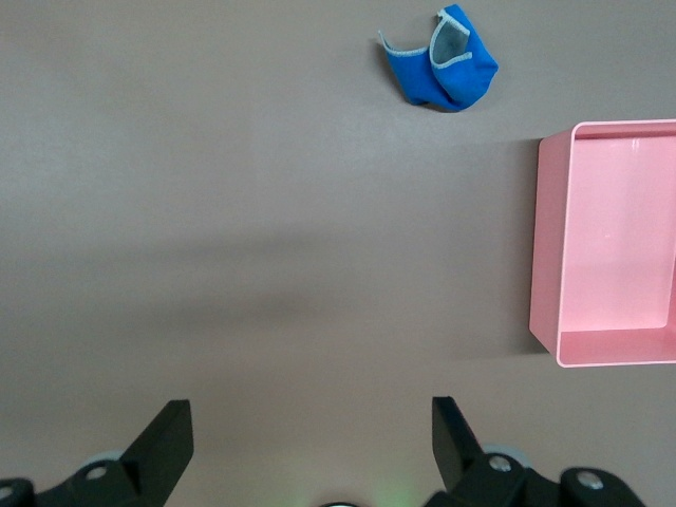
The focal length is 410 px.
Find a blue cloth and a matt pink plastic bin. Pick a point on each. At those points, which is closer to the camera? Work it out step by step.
Blue cloth: at (449, 74), depth ≈ 50.3 cm
Matt pink plastic bin: at (604, 252), depth ≈ 62.4 cm
Comparison: 50.3 < 62.4
Closer to the camera: blue cloth
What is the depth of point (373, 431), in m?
0.68
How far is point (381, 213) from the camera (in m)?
0.61
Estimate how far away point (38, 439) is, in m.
0.68
